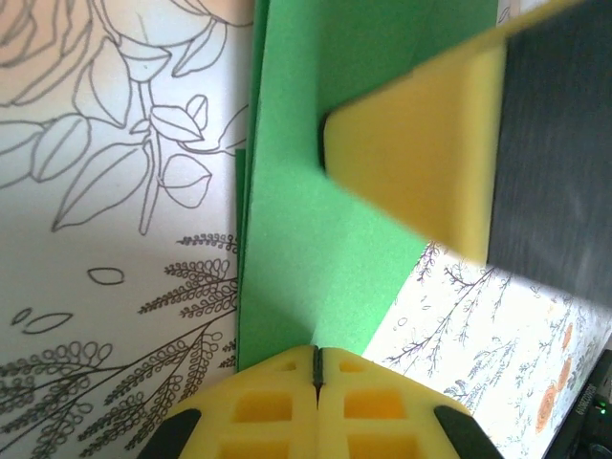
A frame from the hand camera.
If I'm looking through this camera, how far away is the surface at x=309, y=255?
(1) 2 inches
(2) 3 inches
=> (2) 3 inches
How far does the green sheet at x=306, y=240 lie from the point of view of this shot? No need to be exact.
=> 3 inches
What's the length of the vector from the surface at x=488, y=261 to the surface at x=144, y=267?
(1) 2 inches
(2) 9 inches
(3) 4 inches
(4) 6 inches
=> (1) 2 inches
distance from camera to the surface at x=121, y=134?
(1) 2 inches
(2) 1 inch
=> (1) 2 inches
